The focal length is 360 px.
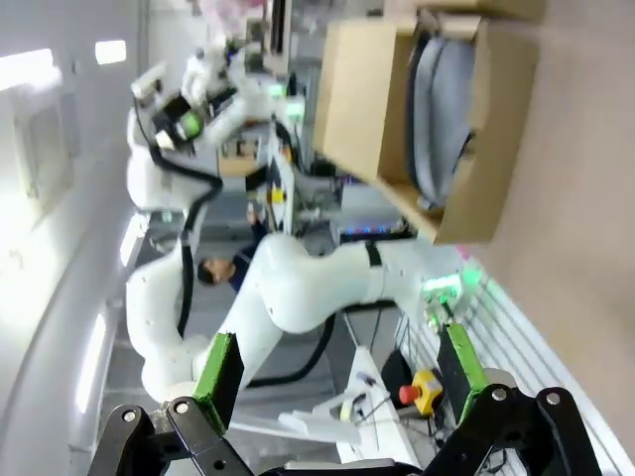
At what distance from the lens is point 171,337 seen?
0.714 metres

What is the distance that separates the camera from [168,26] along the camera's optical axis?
14.735 ft

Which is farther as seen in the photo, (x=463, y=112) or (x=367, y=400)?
(x=367, y=400)

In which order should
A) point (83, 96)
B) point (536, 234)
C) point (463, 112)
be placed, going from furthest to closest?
point (83, 96)
point (463, 112)
point (536, 234)

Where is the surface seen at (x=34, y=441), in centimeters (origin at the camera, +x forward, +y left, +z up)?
(158.0, 186.0, -128.4)

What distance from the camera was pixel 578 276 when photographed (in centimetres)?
28.2

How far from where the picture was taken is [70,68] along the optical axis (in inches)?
92.45

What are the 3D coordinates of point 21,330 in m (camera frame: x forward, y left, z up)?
(1.716, 1.899, -0.542)

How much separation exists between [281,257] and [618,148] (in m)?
0.532

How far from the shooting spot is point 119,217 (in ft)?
12.853

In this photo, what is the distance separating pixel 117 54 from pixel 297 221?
3347 millimetres

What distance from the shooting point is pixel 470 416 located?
8.4 centimetres

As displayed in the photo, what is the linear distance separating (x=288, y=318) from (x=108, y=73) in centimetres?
410.8

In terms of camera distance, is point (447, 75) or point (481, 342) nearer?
point (447, 75)

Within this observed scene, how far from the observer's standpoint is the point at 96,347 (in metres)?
2.863

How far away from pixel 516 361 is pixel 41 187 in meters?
2.901

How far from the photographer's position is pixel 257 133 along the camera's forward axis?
2810 millimetres
